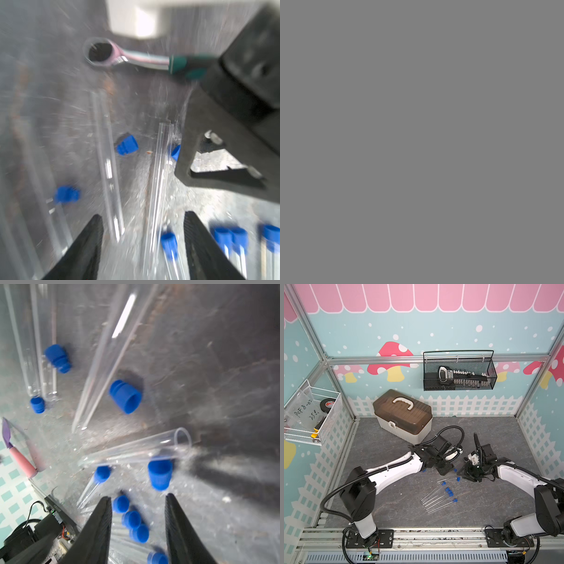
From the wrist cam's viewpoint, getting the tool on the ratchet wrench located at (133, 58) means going up.
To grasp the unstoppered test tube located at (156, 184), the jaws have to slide right.
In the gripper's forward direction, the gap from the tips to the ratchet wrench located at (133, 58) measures 12 cm.
